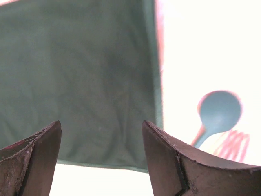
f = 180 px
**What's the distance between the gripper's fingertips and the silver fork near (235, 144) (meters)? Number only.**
0.165

